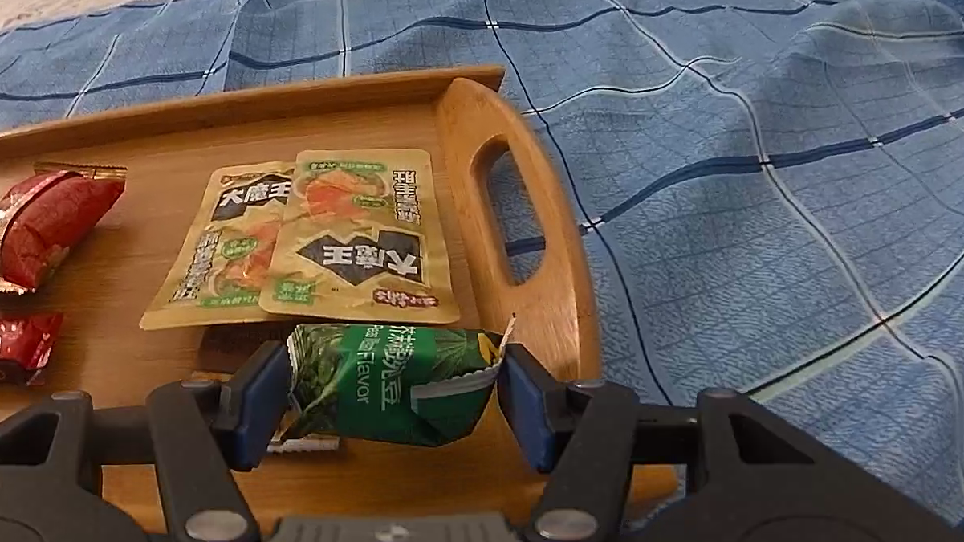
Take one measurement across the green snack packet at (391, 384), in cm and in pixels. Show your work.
True size ≈ 2.7 cm
Endpoints: (389, 443), (395, 325)
Apparent size = √((395 − 389)² + (443 − 325)²) = 118 px
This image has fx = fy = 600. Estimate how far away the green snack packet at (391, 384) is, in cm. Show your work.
Depth = focal length × true size ÷ apparent size = 600 × 2.7 ÷ 118 = 13.7 cm
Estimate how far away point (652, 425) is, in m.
0.083
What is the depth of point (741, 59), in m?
0.326
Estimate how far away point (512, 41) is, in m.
0.393
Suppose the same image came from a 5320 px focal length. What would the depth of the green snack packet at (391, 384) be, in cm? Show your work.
Depth = focal length × true size ÷ apparent size = 5320 × 2.7 ÷ 118 = 121.7 cm
